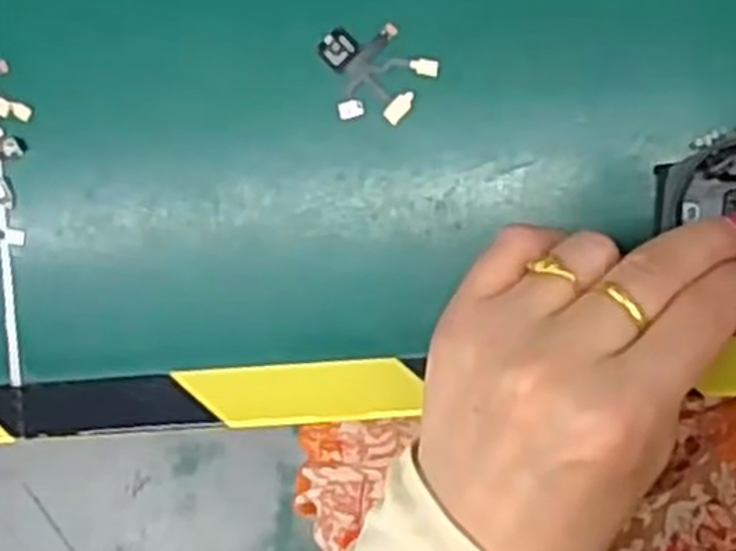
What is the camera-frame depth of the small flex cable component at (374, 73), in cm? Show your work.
Edges: (321, 61), (438, 62)
Real size parallel to the image plane: about 3.7 cm
Apparent size = sqrt((438 - 321)^2 + (62 - 61)^2) = 117 px
Focal length: about 970 px
Depth = focal length * real size / apparent size = 970 * 3.7 / 117 = 30.7 cm
